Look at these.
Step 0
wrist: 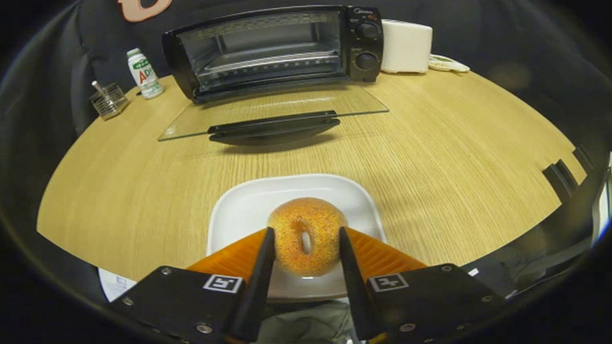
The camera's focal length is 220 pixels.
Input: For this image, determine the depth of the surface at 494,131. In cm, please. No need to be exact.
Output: 25
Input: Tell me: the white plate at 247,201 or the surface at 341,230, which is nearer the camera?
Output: surface at 341,230
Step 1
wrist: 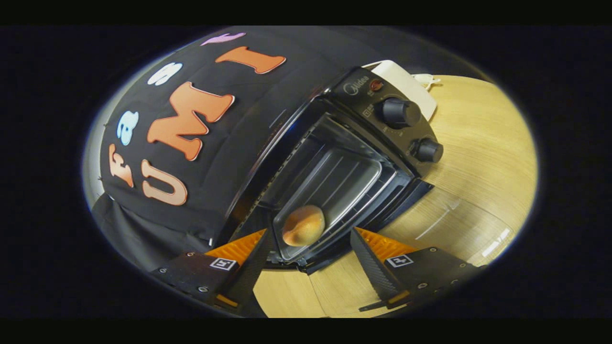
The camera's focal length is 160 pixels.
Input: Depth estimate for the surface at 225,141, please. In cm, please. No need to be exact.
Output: 58
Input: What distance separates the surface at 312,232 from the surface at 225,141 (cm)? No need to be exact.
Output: 58
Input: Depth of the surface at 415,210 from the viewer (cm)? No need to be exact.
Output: 19
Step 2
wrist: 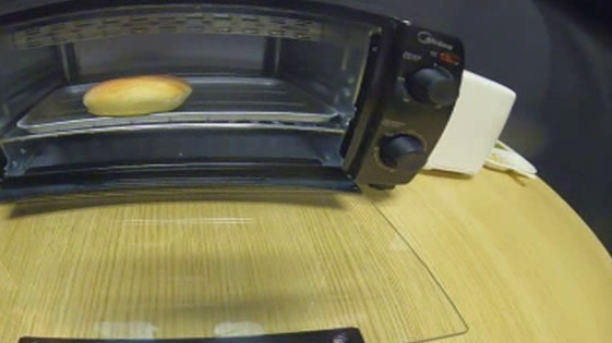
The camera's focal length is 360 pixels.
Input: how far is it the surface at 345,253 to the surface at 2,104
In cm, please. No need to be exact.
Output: 31
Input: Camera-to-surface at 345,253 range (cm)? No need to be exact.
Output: 27
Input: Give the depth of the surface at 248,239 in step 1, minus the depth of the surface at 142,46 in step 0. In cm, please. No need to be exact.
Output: -49
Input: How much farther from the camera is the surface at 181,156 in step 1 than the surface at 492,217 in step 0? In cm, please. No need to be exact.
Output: 39
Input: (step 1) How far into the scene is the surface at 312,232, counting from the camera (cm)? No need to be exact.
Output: 22
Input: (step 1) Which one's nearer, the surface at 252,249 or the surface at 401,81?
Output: surface at 252,249
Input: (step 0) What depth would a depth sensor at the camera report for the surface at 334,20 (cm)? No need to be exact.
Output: 30
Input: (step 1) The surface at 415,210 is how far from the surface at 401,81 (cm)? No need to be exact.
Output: 25
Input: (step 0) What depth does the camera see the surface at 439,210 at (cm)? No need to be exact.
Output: 19
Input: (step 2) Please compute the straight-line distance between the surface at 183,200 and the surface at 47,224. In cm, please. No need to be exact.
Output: 12
